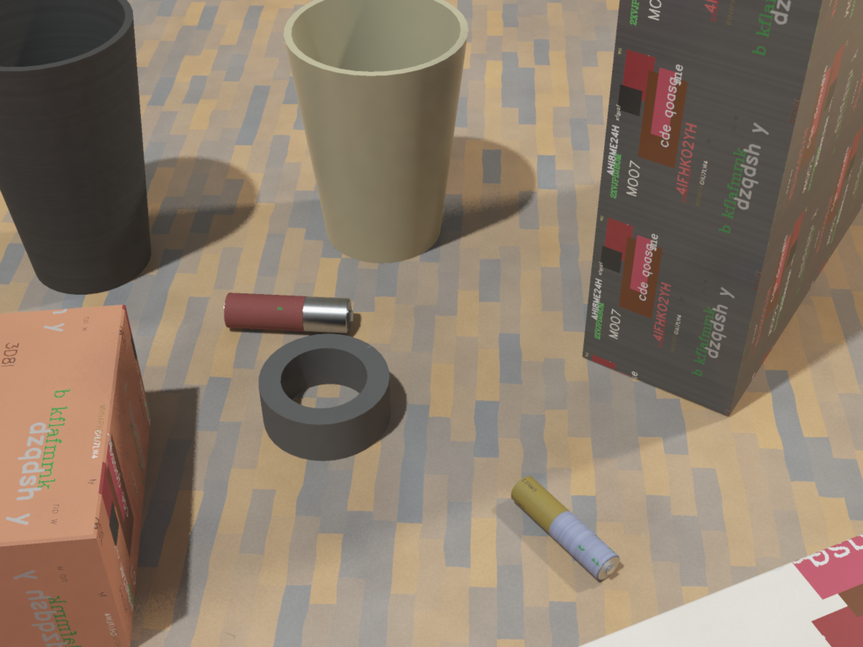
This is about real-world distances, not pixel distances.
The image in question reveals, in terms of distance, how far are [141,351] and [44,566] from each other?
14.9cm

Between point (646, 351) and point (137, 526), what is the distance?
197 millimetres

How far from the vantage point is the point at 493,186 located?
1.873 feet

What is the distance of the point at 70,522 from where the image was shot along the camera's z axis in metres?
0.347

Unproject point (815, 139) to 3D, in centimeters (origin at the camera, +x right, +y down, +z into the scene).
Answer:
(12.9, -6.2, 40.6)

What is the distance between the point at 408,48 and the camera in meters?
0.519

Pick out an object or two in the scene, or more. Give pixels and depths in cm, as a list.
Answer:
- battery (565, 528): 40.5 cm

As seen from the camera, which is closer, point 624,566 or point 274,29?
point 624,566

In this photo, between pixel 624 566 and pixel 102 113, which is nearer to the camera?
pixel 624 566

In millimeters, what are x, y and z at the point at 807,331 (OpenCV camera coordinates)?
(153, 3, 493)

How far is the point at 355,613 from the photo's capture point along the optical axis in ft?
1.284

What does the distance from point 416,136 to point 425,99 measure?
0.67 inches

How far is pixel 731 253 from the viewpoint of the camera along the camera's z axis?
0.412 metres

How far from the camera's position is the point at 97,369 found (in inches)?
15.54

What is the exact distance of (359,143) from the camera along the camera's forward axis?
479 mm

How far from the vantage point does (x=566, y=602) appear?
394 mm

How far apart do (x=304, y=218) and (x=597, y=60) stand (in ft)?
0.677

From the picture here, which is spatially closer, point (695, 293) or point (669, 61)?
point (669, 61)
